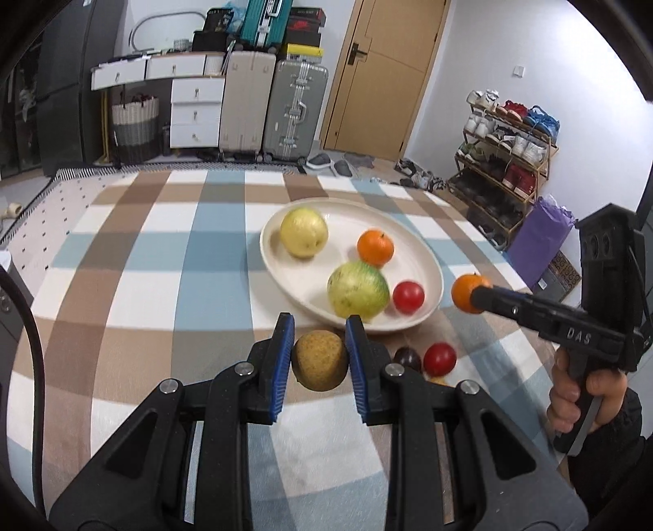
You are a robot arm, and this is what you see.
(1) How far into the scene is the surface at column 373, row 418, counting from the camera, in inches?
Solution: roughly 2.5in
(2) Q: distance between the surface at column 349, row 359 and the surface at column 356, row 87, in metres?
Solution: roughly 2.878m
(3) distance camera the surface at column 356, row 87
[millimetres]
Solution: roughly 2260mm
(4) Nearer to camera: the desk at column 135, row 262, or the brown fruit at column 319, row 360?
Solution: the brown fruit
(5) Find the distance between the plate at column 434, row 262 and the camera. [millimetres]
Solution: roughly 278mm
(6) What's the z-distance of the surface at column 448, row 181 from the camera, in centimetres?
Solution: roughly 186.5cm
